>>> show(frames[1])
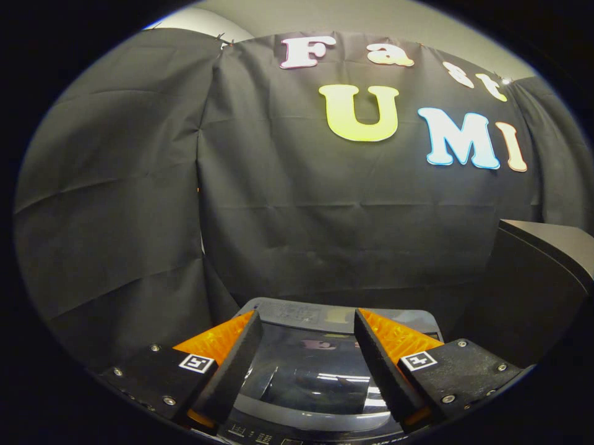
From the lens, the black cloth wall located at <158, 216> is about five hundred twenty-two millimetres away.
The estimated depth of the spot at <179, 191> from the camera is five hundred eighty-six millimetres.
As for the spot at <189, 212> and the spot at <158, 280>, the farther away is the spot at <189, 212>.
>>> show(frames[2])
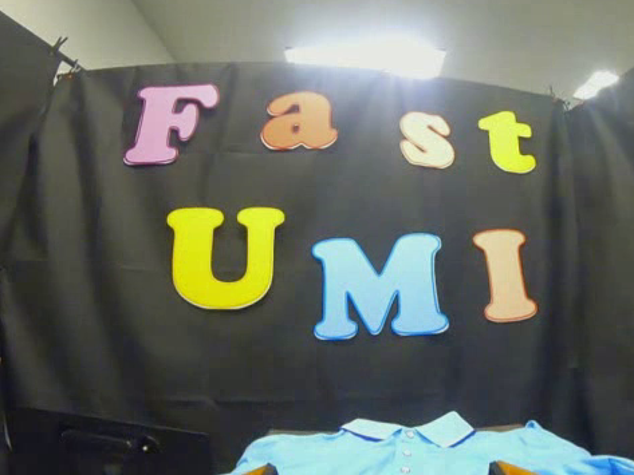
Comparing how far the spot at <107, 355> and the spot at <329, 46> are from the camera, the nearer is the spot at <107, 355>.
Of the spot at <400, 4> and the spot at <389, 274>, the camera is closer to the spot at <389, 274>.
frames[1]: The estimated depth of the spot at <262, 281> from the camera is seven hundred fifty-one millimetres.
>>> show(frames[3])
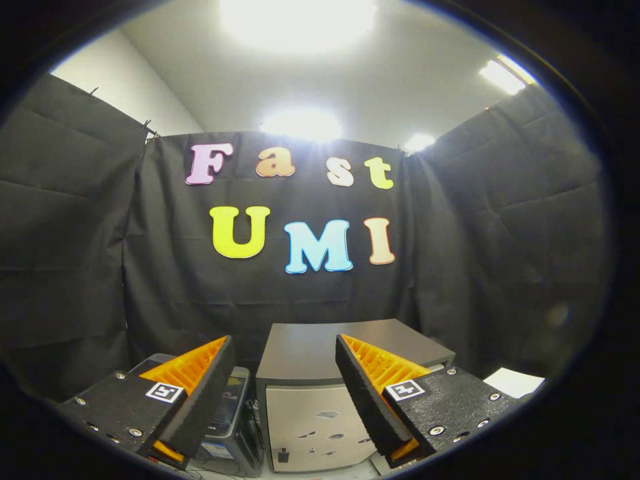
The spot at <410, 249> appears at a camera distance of one thousand one hundred ninety-five millimetres.
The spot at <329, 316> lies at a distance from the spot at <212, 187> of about one thousand forty-one millimetres.
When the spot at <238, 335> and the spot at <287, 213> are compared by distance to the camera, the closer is the spot at <238, 335>.
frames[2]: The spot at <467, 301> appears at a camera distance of one thousand one hundred twelve millimetres.
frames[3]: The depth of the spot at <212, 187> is one thousand ninety-eight millimetres.
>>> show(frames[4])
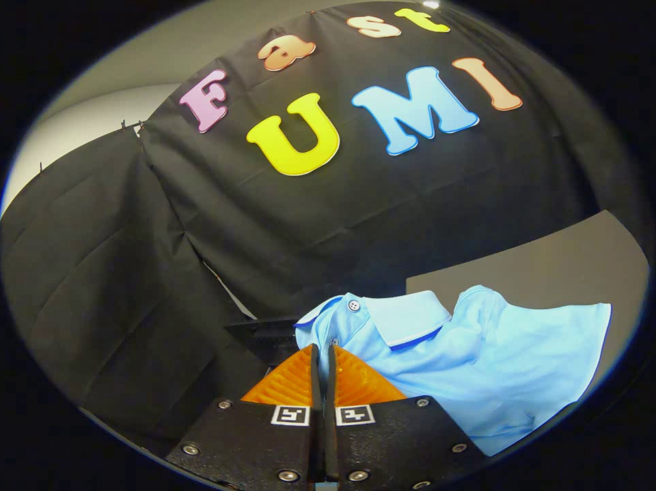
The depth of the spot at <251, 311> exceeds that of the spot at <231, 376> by two hundred twenty-two millimetres.
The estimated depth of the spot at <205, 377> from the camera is six hundred thirty-four millimetres.
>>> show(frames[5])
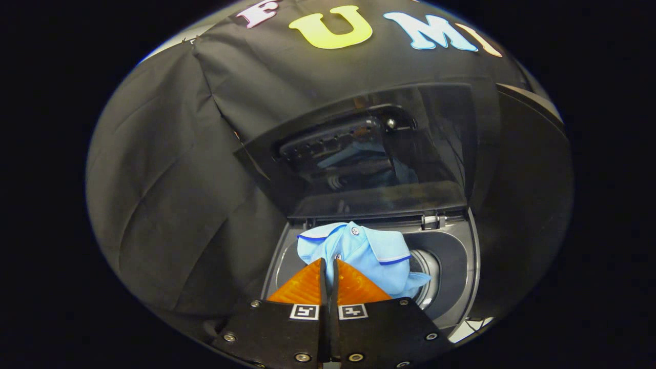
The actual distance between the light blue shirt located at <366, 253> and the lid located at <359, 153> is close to one hundred forty-six millimetres.
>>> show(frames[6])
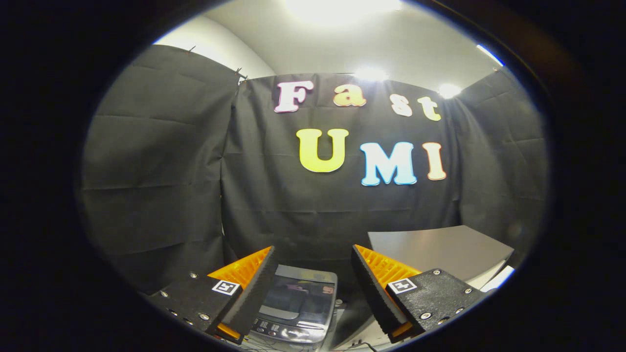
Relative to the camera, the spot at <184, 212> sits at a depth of five hundred eighty-five millimetres.
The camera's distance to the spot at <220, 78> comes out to seven hundred eighty-two millimetres.
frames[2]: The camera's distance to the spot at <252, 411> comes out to one thousand twenty-nine millimetres.
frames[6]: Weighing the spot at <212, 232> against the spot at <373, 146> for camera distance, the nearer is the spot at <212, 232>.
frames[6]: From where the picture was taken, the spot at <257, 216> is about nine hundred four millimetres away.
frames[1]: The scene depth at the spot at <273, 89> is six hundred sixty-three millimetres.
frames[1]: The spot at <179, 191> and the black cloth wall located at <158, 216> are one hundred eighteen millimetres apart.
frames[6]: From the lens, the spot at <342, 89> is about one thousand fourteen millimetres away.
